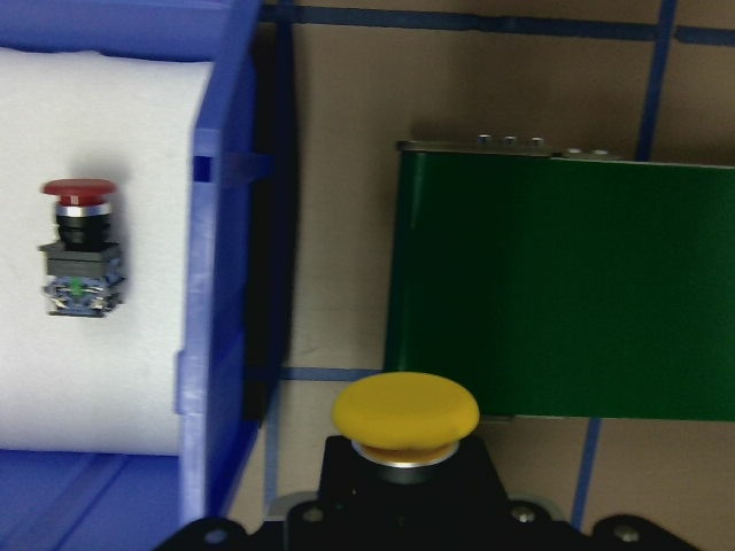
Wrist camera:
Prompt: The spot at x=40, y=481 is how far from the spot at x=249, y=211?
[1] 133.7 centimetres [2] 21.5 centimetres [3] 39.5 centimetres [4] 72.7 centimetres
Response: 2

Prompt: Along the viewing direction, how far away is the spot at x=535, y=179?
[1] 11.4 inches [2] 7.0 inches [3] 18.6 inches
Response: 1

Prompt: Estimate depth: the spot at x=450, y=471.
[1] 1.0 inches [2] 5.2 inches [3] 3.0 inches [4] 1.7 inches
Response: 2

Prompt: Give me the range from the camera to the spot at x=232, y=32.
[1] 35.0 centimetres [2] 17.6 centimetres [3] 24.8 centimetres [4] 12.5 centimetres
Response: 3

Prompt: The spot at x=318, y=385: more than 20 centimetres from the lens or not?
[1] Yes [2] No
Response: 1

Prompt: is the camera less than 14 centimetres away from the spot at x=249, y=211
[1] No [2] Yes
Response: 1

